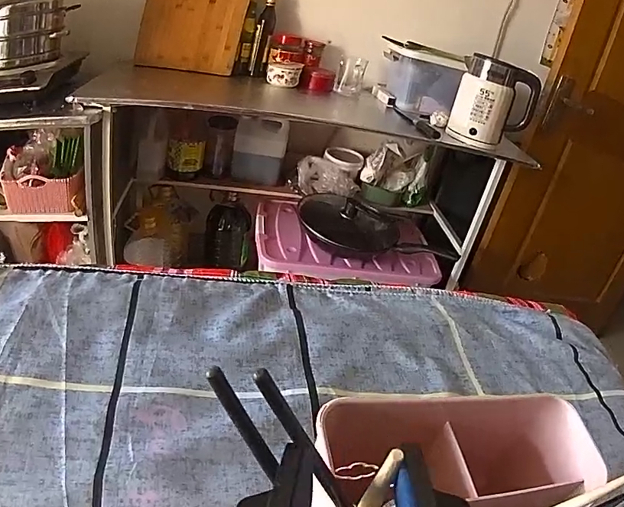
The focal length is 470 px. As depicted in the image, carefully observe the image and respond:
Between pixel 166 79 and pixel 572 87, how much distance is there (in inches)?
45.05

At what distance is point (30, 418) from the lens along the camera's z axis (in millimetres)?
305

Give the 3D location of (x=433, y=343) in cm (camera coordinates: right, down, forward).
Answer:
(12.4, 9.2, 46.6)

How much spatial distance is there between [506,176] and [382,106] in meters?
0.440

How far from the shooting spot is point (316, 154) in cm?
159.8

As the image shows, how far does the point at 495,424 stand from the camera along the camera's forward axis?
22.8cm

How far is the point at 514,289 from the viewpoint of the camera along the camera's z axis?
1.592 m

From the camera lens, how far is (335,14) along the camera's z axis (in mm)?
1360

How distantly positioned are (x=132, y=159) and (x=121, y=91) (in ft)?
1.118

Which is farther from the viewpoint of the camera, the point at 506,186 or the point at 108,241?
the point at 506,186

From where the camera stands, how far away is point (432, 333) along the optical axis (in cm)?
47.6

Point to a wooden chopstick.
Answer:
[372, 501]

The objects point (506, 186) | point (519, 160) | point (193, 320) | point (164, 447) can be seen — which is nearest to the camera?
point (164, 447)

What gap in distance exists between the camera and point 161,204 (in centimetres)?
148.0

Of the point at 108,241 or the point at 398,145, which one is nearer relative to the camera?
the point at 108,241

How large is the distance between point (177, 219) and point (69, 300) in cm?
110.9

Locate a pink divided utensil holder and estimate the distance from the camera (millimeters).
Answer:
[463, 451], 229 millimeters

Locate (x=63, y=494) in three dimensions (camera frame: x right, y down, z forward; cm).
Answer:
(-17.5, 15.4, 25.7)

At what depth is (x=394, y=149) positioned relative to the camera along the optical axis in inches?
54.12
